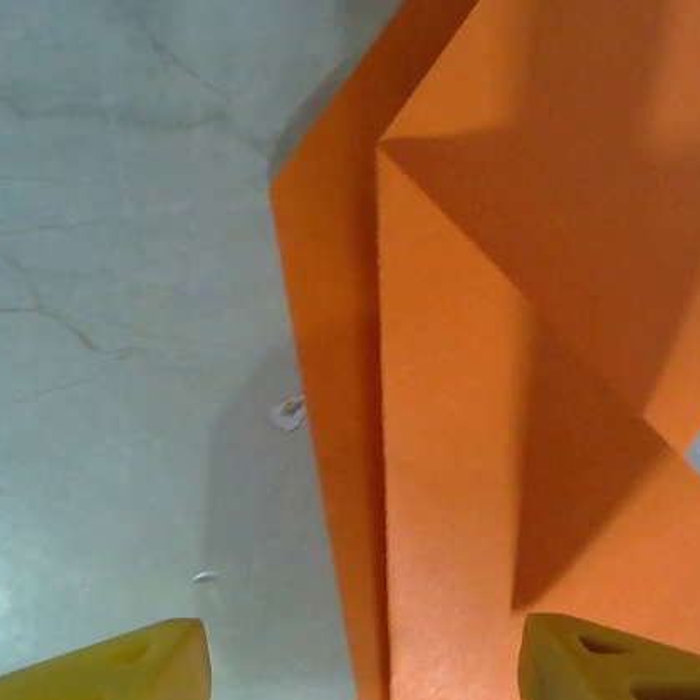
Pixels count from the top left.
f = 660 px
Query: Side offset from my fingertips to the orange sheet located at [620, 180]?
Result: Something like 4.9 cm right.
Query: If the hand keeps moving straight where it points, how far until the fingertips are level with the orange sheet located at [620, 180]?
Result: About 6.3 cm along the axis.
